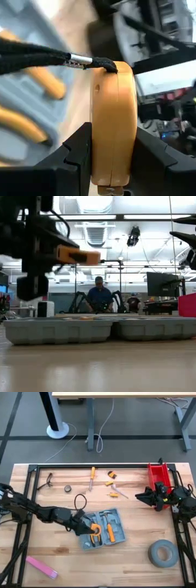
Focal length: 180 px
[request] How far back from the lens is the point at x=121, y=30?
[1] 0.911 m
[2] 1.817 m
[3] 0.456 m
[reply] 3
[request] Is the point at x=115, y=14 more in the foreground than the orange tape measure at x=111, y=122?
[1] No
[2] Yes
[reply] 1
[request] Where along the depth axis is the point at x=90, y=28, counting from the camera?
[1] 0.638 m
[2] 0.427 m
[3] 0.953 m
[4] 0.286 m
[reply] 2
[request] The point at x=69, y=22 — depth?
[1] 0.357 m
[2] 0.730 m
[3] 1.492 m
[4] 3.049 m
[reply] 1
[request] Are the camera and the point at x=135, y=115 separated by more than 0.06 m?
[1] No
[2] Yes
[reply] 2
